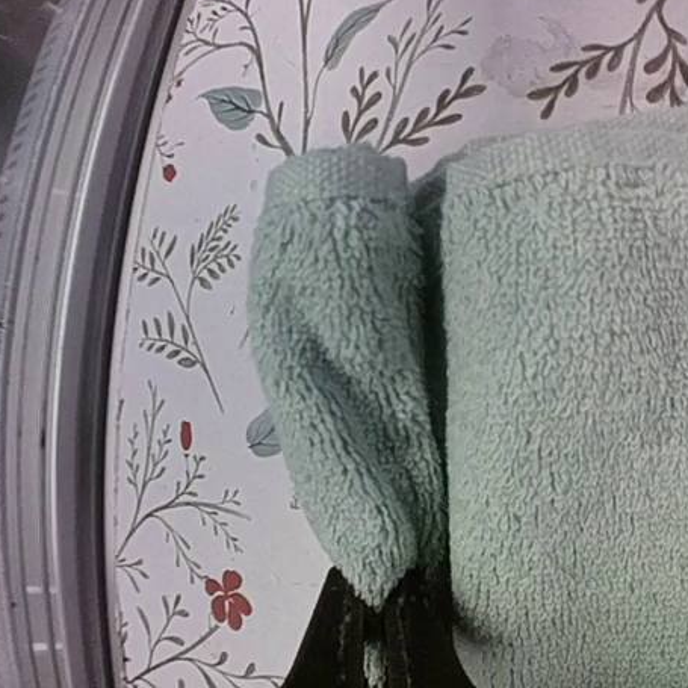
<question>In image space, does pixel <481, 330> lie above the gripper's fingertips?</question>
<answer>Yes</answer>
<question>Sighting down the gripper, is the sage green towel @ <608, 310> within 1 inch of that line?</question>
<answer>No</answer>
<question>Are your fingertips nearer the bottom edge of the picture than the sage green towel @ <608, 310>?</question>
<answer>Yes</answer>
